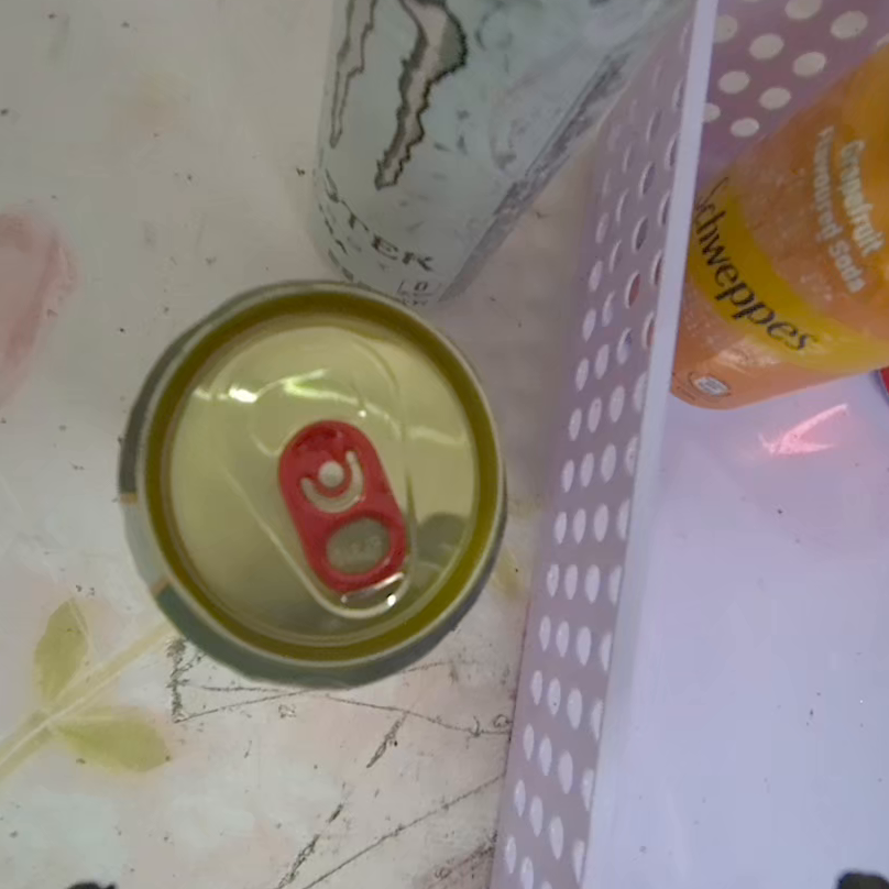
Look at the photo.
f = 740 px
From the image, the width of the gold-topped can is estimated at 6 centimeters.
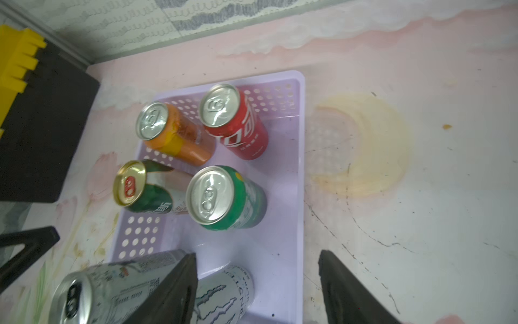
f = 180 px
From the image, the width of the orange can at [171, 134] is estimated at 6 centimeters.
